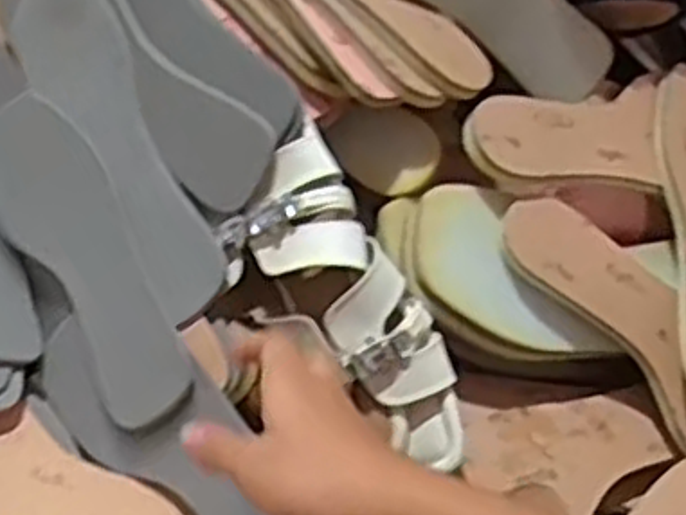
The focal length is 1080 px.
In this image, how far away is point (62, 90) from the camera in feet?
2.195

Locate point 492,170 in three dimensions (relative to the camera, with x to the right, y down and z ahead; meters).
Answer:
(0.084, -0.049, 0.616)

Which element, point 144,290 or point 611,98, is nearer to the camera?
point 144,290

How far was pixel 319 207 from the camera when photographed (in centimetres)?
60.0

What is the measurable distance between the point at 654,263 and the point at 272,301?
0.252 m

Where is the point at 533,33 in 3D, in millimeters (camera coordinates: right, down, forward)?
(117, -138, 673)

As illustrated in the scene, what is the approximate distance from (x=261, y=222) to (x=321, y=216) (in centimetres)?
3.4

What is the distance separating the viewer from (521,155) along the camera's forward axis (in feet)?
2.048

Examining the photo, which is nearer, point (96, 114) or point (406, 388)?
point (406, 388)

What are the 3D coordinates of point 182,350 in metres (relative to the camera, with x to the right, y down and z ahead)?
(-0.091, 0.053, 0.605)

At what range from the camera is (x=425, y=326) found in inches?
23.59

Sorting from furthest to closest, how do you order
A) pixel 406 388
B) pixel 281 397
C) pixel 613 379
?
pixel 613 379 → pixel 406 388 → pixel 281 397

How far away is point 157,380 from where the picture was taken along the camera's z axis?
1.997 ft

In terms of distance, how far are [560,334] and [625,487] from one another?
0.100 m

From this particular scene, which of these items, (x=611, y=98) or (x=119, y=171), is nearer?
(x=119, y=171)

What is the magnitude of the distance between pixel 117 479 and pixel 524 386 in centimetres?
25.4

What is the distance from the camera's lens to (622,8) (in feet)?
2.363

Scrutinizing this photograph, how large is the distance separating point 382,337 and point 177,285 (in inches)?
4.90

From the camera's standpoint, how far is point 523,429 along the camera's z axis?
64.0 cm

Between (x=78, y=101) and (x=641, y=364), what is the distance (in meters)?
0.376

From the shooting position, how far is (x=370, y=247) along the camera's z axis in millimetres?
601

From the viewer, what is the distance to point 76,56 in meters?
0.665

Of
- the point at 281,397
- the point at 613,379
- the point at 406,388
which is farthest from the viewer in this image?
the point at 613,379
